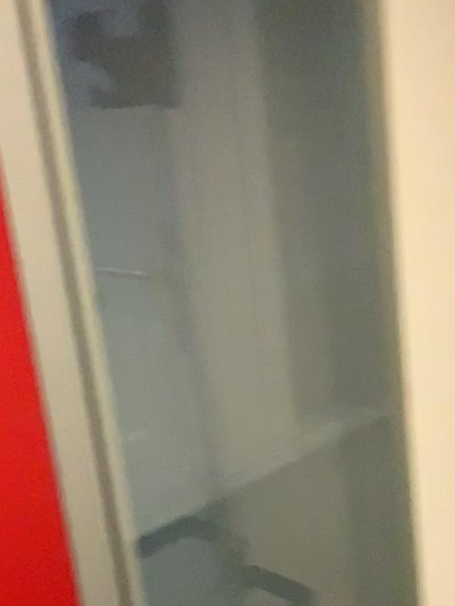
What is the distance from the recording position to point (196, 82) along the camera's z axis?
1601mm

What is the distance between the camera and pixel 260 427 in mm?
1694

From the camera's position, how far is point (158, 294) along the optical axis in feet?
6.20

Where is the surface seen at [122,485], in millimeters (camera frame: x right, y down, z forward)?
(-176, 306, 1863)

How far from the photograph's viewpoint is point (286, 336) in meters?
1.62

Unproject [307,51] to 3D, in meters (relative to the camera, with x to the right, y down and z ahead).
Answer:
(0.09, -0.29, 1.36)

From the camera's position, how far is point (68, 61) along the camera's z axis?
1.75m

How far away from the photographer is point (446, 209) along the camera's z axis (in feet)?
4.86

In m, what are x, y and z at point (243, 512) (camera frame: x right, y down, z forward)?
(0.02, 0.29, 1.54)

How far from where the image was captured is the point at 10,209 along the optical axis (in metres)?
0.98

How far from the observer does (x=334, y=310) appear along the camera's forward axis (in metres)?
1.47

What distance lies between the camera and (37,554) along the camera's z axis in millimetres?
1046
